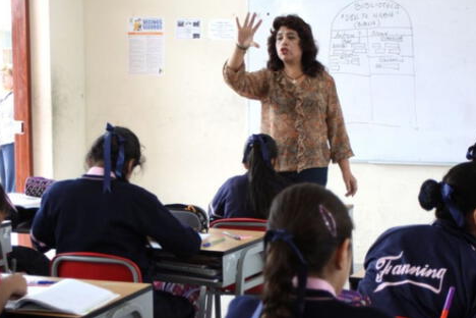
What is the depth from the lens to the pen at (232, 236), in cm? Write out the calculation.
Edges: (221, 232), (241, 239)
Real size parallel to the image plane ≈ 9.1 cm
Size in the image = √((241 - 221)² + (239 - 232)²) = 21 px
Focal length ≈ 760 px
Depth = focal length × real size / size in the image = 760 × 9.1 / 21 = 329.3 cm
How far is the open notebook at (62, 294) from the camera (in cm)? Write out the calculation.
Edges: (5, 307), (119, 295)
Real size parallel to the image plane ≈ 32.8 cm
Size in the image = √((119 - 5)² + (307 - 295)²) = 115 px
Depth = focal length × real size / size in the image = 760 × 32.8 / 115 = 216.8 cm
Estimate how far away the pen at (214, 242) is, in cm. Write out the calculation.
Edges: (201, 244), (224, 240)
Real size parallel to the image plane ≈ 9.7 cm
Size in the image = √((224 - 201)² + (244 - 240)²) = 23 px
Depth = focal length × real size / size in the image = 760 × 9.7 / 23 = 320.5 cm
